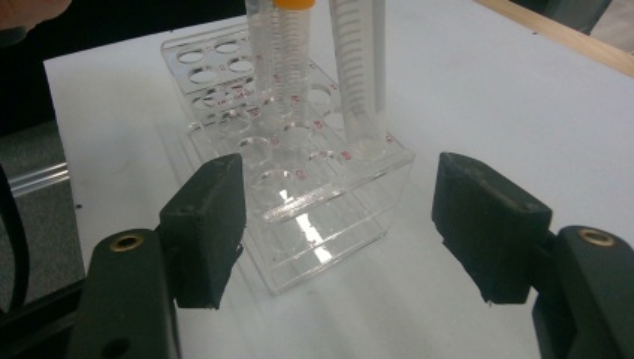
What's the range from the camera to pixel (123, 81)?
0.299 m, roughly.

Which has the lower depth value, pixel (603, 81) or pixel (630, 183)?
Pixel (630, 183), I think.

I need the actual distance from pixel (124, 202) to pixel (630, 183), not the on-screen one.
I'd say 0.357 m.

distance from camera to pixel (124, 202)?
Approximately 0.215 m.

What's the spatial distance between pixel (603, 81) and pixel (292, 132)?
Just about 0.342 m.

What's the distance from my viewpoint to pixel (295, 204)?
About 0.129 m.

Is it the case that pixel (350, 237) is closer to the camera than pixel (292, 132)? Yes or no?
no

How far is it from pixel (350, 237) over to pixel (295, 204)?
The distance is about 0.080 m.

